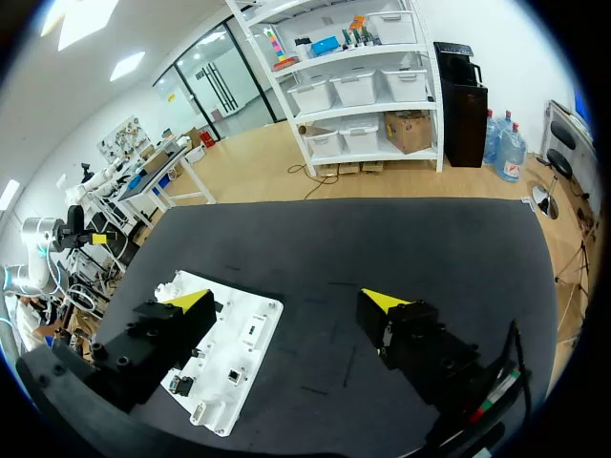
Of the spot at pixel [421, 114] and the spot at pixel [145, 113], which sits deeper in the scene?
The spot at pixel [145, 113] is further away.
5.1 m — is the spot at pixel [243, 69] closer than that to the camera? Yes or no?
yes
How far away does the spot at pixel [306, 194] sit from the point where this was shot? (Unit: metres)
The camera is 1.58 m from the spot at pixel [306, 194].
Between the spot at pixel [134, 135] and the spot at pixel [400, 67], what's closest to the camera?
The spot at pixel [400, 67] is closer.
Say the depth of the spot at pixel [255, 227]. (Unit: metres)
0.44 m.
